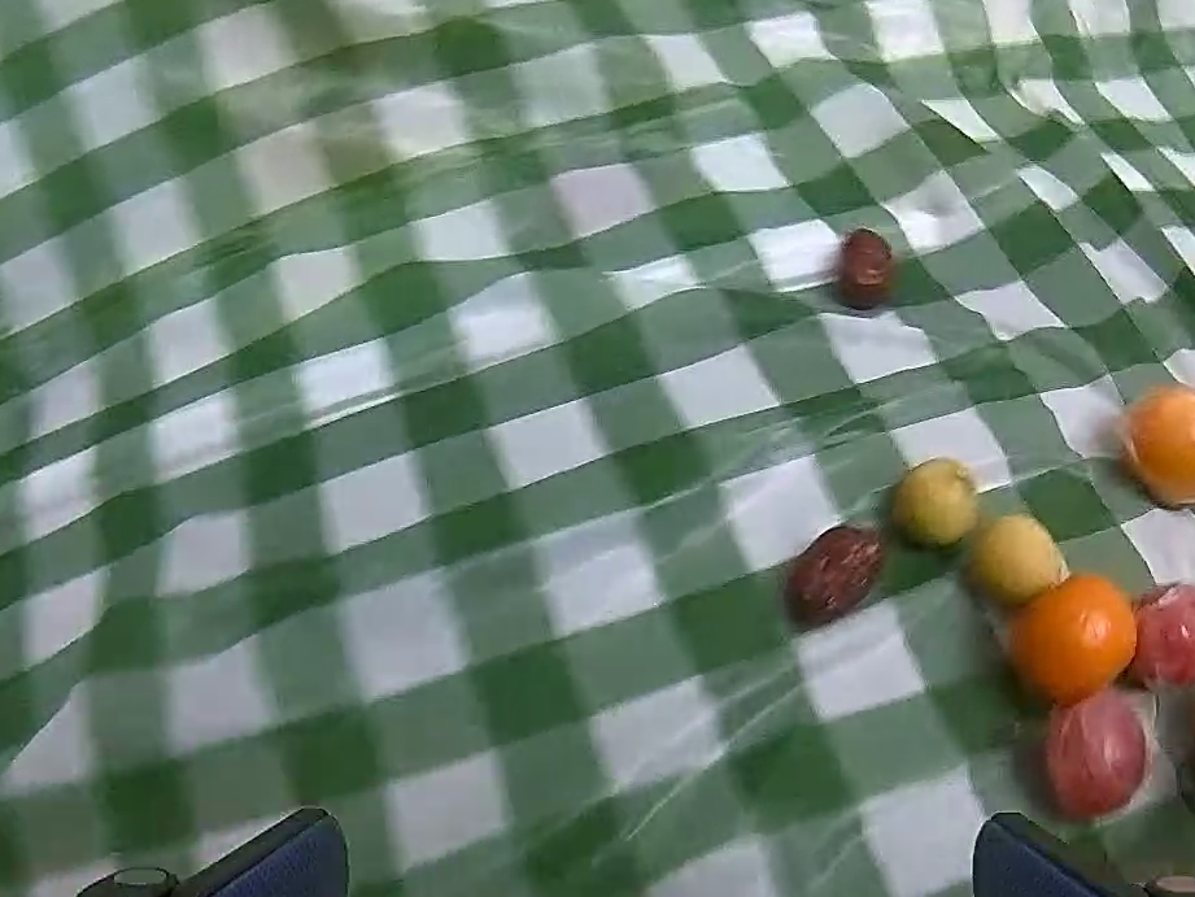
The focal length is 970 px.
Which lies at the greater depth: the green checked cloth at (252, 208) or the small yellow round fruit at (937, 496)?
green checked cloth
